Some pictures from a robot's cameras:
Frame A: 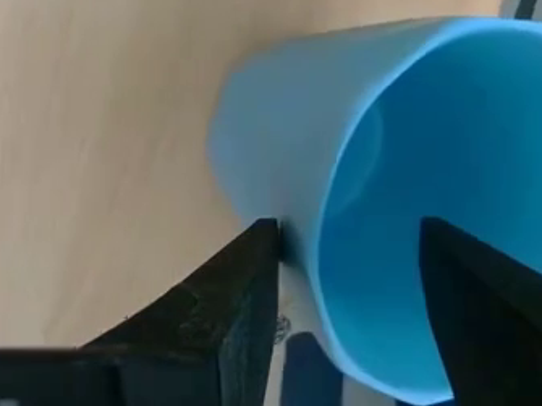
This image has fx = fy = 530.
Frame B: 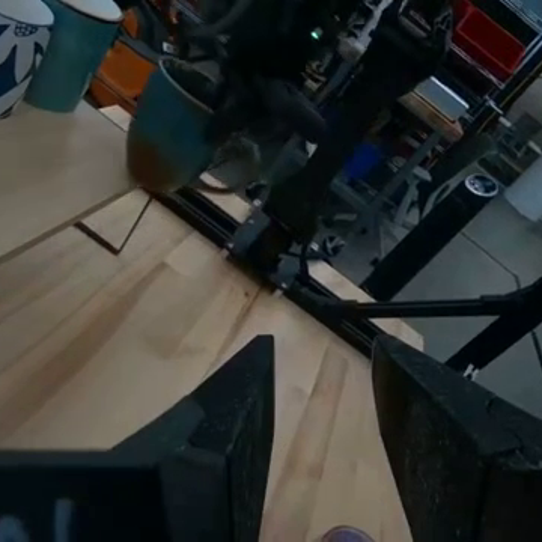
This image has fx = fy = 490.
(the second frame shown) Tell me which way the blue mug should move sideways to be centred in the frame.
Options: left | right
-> right
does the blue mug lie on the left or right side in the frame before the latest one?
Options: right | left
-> right
